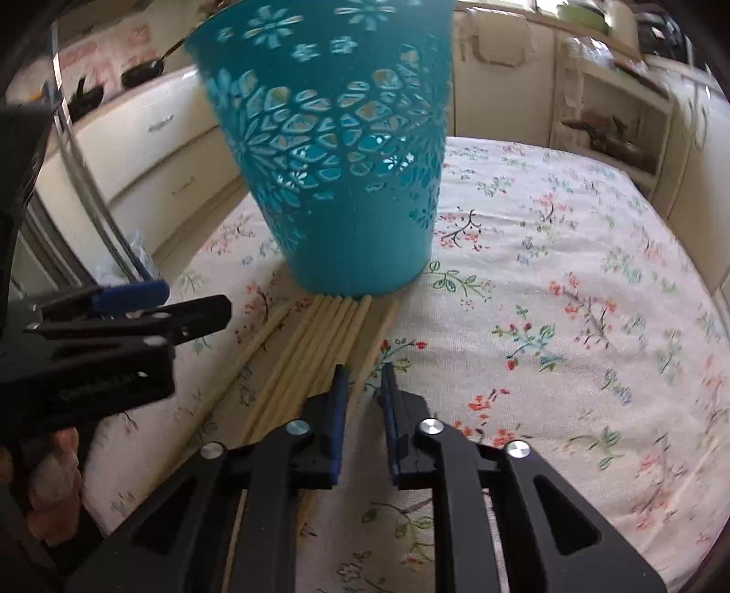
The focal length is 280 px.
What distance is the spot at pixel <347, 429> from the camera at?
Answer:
About 115 millimetres.
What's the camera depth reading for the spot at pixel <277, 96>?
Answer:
About 71 millimetres.
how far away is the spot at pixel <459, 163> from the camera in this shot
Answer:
About 268 millimetres.
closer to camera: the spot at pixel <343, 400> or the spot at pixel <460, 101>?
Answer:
The spot at pixel <343, 400>.
